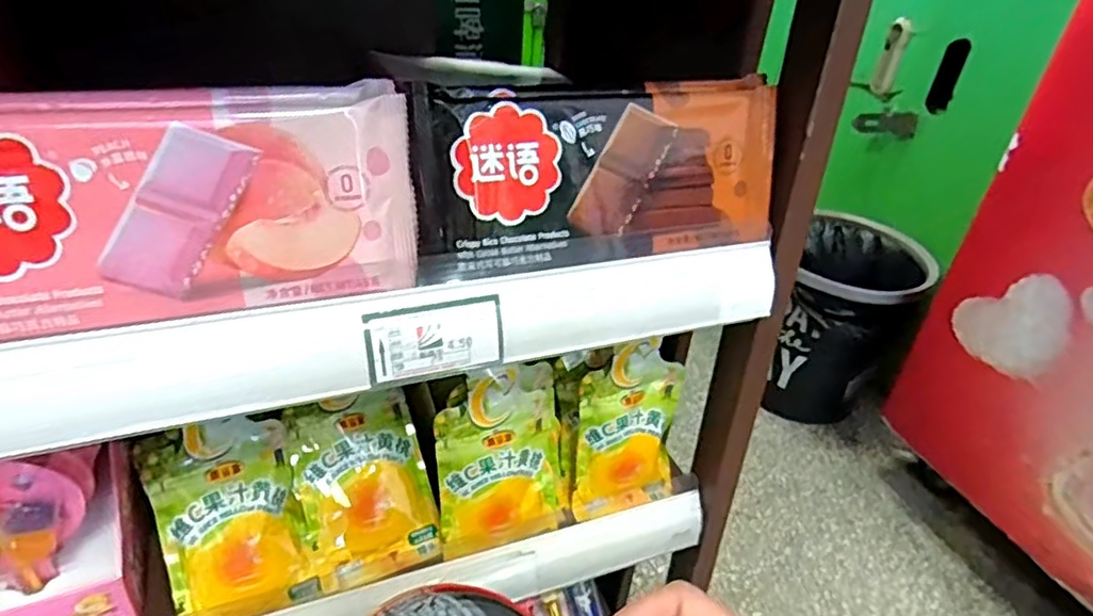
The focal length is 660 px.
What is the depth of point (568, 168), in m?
0.320
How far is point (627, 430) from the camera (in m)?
0.442
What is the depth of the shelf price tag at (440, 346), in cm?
30.4
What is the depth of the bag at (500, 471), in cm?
42.3
